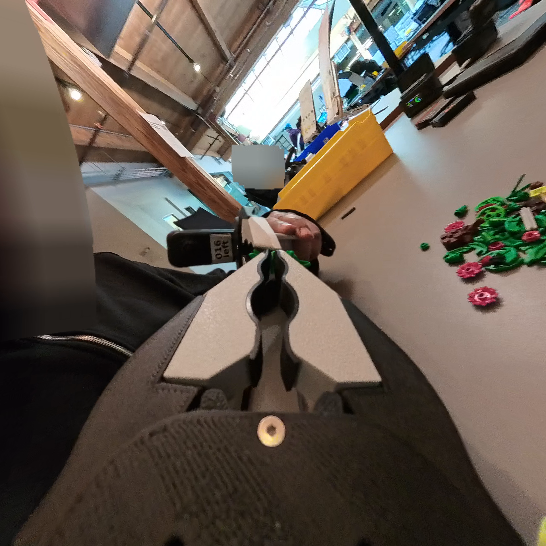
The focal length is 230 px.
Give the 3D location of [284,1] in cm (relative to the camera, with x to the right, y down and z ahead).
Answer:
(24.0, -551.9, 465.3)

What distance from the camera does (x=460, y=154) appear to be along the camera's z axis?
0.29m

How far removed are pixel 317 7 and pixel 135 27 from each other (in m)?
4.04

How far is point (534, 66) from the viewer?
30.0 cm

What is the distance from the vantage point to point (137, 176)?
4.68m

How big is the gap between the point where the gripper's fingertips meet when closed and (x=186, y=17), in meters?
5.32

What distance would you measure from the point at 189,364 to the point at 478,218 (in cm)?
24.2

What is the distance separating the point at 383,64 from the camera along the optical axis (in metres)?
3.54

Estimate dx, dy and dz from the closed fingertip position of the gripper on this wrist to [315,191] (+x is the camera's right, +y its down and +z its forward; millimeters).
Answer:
(100, -176, 381)

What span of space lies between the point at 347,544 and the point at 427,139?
52.6cm

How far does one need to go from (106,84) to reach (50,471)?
7.721 feet

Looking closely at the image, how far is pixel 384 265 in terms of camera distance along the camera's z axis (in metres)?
0.25

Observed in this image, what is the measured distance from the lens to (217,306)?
0.293ft

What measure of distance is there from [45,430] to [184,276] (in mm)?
289

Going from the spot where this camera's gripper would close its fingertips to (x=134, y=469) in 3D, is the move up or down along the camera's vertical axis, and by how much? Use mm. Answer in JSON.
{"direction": "down", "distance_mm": 52}

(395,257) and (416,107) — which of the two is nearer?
(395,257)

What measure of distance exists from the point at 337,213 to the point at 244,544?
512 mm

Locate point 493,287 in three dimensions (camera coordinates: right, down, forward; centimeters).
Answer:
(14.5, 0.9, 15.1)

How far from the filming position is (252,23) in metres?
4.87

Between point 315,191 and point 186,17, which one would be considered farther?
point 186,17

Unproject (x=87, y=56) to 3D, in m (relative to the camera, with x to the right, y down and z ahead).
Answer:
(-1.354, -1.582, 1.674)

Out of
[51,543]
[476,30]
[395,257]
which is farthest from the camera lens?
[476,30]

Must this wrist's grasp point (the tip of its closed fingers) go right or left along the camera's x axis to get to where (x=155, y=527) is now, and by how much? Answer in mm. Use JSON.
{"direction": "left", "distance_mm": 20}

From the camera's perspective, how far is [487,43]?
483mm

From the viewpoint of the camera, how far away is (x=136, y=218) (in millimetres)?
3982

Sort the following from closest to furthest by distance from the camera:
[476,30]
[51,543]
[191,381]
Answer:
[51,543] < [191,381] < [476,30]

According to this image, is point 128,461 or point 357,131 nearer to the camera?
point 128,461
